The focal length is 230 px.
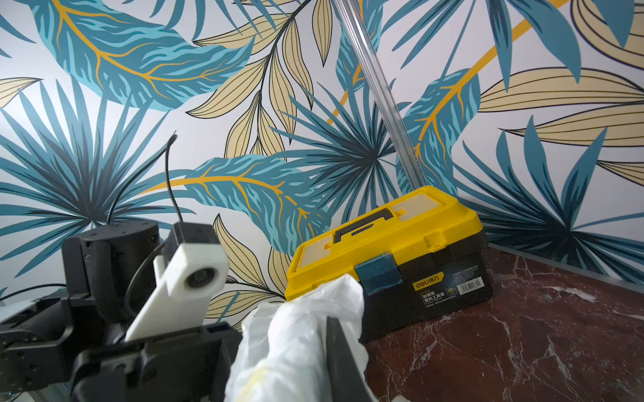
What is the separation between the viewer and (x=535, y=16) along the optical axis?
30.3 centimetres

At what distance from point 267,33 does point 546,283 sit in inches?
29.07

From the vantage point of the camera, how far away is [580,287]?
34.2 cm

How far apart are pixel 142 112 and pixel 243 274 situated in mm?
432

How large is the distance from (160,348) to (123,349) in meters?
0.02

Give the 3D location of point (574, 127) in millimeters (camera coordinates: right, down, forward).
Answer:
(362, -92, 317)

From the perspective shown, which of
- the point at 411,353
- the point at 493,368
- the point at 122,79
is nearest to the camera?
the point at 493,368

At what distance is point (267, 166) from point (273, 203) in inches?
3.55

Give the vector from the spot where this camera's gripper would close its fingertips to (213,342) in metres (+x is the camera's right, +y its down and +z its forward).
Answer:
(-0.080, 0.053, 0.079)

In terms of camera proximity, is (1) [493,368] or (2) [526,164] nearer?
(1) [493,368]

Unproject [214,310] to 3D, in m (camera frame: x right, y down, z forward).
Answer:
(-0.265, 0.274, 0.590)

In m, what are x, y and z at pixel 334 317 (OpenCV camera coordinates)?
(0.007, 0.043, 0.087)

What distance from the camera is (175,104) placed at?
528 mm

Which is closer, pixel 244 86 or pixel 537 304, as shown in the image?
pixel 537 304

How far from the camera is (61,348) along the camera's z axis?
7.21 inches

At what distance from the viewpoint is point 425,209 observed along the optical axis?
40.3 centimetres

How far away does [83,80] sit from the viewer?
1.599 feet

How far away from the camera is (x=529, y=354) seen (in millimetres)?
301

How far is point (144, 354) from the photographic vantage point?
0.487ft

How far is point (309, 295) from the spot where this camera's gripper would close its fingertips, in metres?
0.01

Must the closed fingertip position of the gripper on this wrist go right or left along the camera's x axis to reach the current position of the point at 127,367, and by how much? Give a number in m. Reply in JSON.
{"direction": "left", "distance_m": 0.121}

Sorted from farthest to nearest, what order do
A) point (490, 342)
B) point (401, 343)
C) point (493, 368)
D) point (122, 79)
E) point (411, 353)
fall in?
point (122, 79) → point (401, 343) → point (411, 353) → point (490, 342) → point (493, 368)

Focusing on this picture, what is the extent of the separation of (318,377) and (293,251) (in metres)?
0.56

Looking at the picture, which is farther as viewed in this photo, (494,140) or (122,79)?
(122,79)

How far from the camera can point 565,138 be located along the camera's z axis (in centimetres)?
33.1

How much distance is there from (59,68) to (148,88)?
0.551ft

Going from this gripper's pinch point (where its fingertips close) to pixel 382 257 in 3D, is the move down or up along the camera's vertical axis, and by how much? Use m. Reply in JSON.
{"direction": "down", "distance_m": 0.043}
